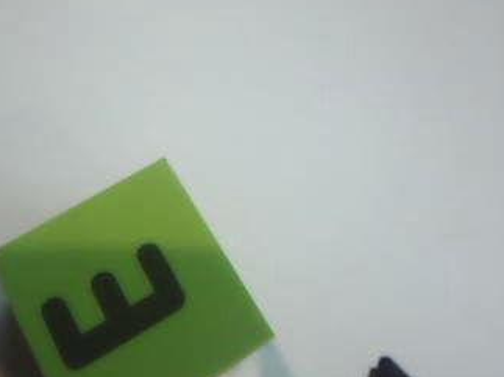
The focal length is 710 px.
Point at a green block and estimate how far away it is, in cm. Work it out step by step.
Position in the image: (131, 304)
Endpoints: (35, 358), (224, 253)
Apparent size = √((224 − 35)² + (358 − 253)²) = 216 px
True size ≈ 4.9 cm
Depth = focal length × true size ÷ apparent size = 710 × 4.9 ÷ 216 = 16.1 cm
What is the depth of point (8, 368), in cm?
20.4
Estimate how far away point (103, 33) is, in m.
0.256
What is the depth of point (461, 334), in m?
0.219
